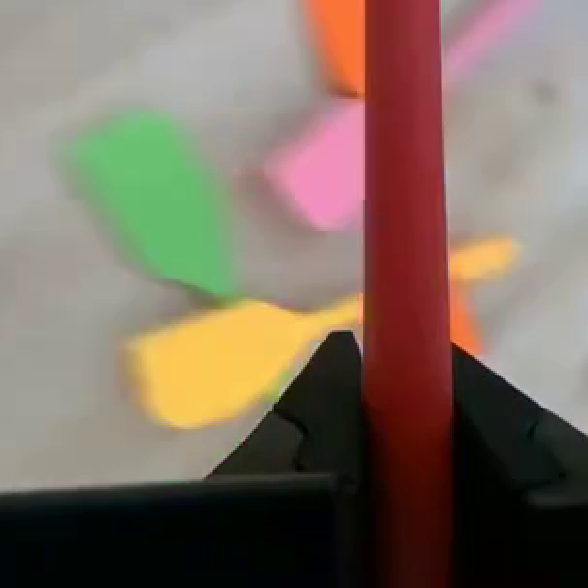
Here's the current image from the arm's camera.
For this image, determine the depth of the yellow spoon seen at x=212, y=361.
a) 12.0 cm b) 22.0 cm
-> b
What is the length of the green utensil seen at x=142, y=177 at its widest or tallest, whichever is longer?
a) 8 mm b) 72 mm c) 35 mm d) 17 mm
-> b
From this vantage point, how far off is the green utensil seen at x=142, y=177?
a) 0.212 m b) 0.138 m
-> a
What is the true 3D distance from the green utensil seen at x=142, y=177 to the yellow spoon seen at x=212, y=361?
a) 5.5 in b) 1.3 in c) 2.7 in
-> c
